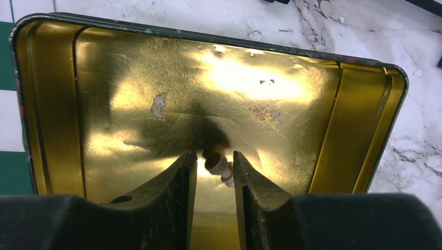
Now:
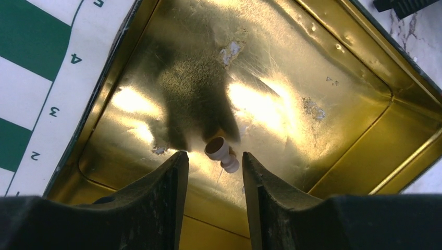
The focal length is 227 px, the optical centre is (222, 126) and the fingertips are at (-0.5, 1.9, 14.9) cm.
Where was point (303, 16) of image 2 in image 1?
[203, 45]
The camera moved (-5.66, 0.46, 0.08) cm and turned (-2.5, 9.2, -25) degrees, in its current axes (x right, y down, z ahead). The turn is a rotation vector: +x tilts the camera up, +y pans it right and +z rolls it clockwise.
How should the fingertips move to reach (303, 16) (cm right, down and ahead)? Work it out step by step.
Same point in image 1: (203, 45)
Lens distortion: small
Corrected for the turn = (203, 45) rotated by (2.5, -9.2, 25) degrees = (206, 24)
Disparity in x = 206 - 303 = -97 px
Pixels from centre = 206 - 222 = -16 px
Depth = (focal length * move right - pixels from centre * move ahead) / disparity = (227 * (-5.66) - (-16) * 0.08) / (-97) = (-1284.82 - (-1.28)) / (-97) = -1283.54 / (-97) = 13.2 cm
Right of the camera = (x - centre x) * depth / focal length = (303 - 222) * 13.2 / 227 = 4.7 cm
Down from the camera = (y - centre y) * depth / focal length = (16 - 126) * 13.2 / 227 = -6.4 cm
From the fingertips = (right, down, depth) - fingertips = (4.7, -6.4, 13.2) - (-0.5, 1.9, 14.9) = (5.2, -8.3, -1.7) cm
Is that point where the fingertips would close? no
